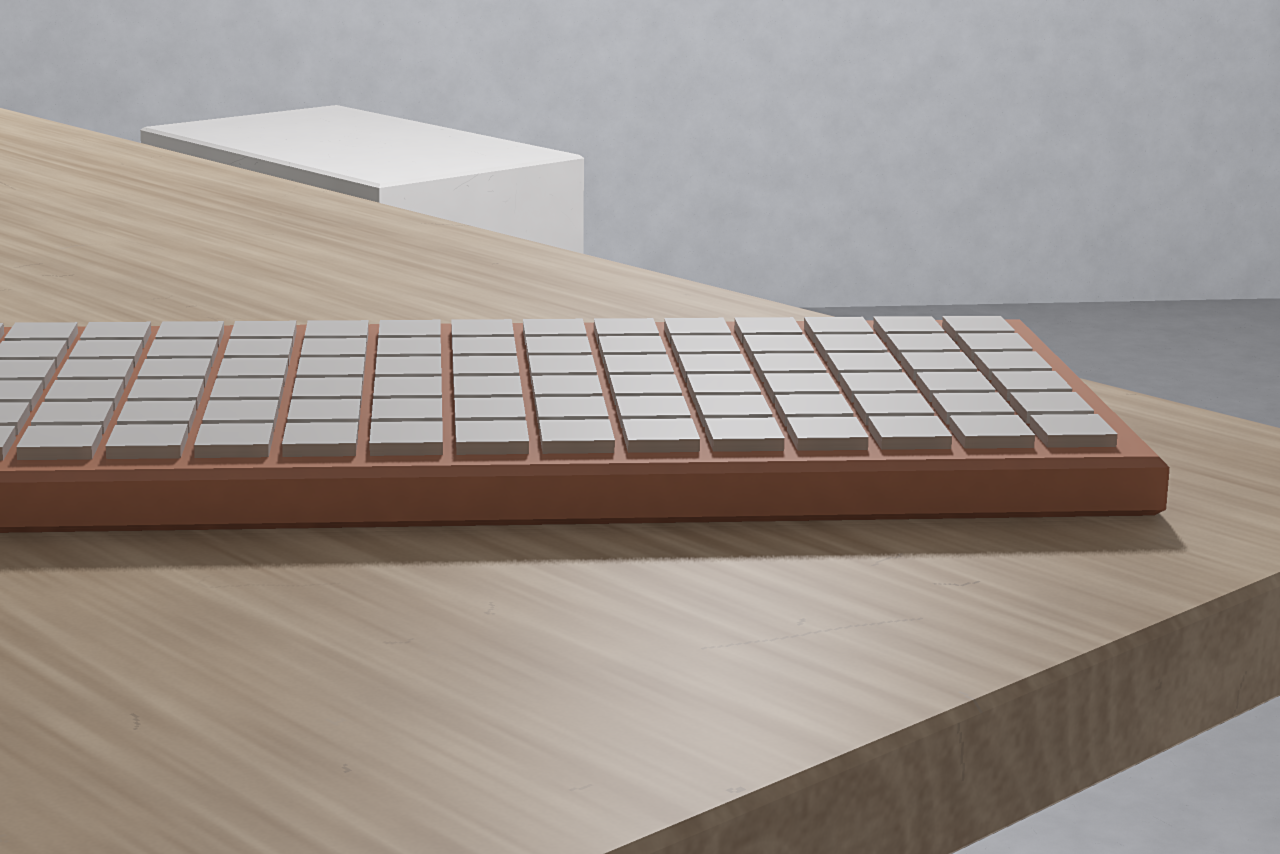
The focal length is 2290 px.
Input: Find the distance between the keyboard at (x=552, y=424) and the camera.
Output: 517 millimeters
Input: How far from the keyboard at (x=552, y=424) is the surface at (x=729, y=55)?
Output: 3386 millimeters
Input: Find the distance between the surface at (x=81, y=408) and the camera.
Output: 524 millimeters
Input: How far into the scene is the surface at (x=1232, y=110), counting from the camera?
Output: 3995 millimeters
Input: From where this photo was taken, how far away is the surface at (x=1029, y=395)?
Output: 546 millimeters
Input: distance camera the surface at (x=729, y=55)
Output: 3841 millimeters
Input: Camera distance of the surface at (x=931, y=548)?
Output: 492 millimeters
